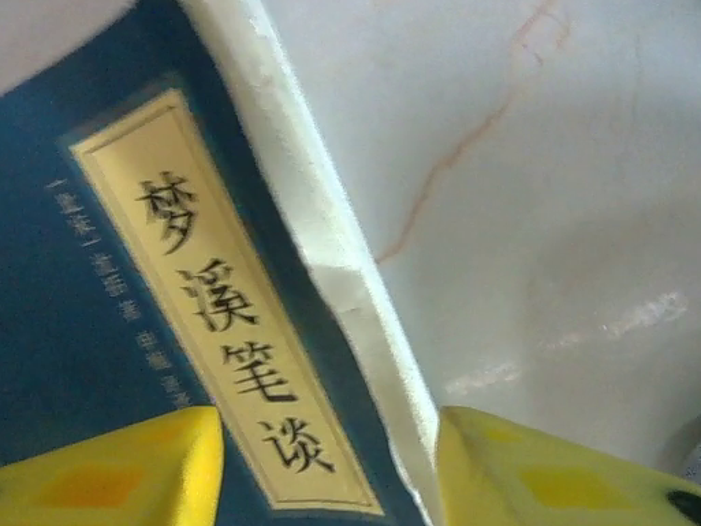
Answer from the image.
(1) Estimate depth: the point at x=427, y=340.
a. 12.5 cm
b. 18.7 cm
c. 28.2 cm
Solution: a
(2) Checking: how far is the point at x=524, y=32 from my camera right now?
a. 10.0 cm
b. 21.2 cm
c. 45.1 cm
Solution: a
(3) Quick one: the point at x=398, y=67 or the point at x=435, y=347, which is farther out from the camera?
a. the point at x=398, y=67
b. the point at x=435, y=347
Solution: b
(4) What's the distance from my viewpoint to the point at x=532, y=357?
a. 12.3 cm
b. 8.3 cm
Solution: a
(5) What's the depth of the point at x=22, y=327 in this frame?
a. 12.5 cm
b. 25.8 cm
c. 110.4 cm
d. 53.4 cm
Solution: a
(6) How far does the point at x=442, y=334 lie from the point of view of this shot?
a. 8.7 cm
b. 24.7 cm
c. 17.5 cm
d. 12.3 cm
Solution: d
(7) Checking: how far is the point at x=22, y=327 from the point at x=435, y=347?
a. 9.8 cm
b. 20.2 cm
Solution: a
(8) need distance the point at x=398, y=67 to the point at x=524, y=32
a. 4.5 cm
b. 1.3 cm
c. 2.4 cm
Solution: c
